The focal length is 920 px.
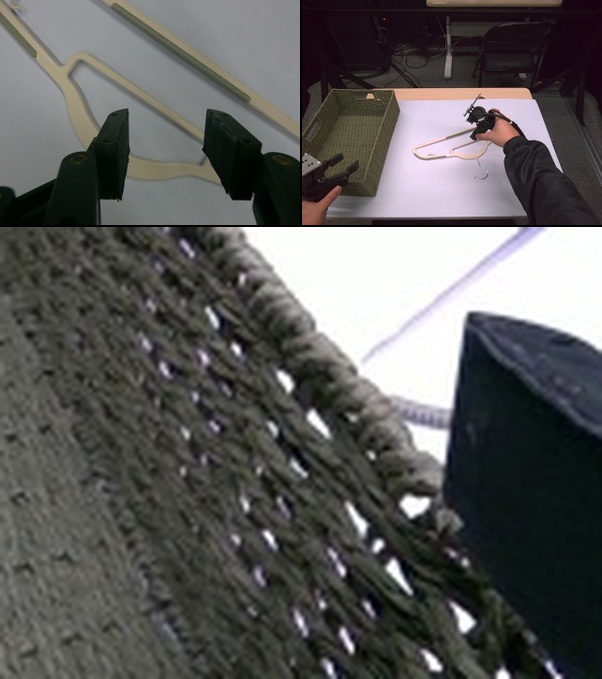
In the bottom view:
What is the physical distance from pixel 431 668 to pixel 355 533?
25 mm

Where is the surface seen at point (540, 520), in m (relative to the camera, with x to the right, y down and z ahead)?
(0.023, 0.006, 0.095)

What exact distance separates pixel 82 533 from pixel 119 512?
13 mm

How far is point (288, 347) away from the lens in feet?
0.551

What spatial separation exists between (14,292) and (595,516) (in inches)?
10.91

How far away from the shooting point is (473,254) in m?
0.407

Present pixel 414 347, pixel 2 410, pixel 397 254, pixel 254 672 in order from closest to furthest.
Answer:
pixel 254 672
pixel 2 410
pixel 414 347
pixel 397 254

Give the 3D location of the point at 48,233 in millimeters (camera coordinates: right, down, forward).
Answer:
(-79, -69, 275)

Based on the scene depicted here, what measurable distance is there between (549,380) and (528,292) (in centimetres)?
31.3

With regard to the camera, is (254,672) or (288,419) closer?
(288,419)

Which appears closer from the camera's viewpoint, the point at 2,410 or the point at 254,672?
the point at 254,672

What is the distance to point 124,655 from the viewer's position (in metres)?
0.242

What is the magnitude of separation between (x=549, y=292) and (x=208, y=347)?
23.7 centimetres

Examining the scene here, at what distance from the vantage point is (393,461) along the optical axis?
0.150m

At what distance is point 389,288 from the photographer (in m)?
0.379

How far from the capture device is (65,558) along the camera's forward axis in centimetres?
25.7

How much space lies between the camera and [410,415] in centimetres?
33.2

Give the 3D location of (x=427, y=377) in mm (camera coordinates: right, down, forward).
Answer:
(45, -28, 347)

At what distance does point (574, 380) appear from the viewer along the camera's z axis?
9.4cm

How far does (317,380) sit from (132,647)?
0.114 meters

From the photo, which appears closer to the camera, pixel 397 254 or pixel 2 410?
pixel 2 410

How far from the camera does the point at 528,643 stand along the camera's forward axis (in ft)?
0.401

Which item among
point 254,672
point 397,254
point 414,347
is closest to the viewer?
point 254,672
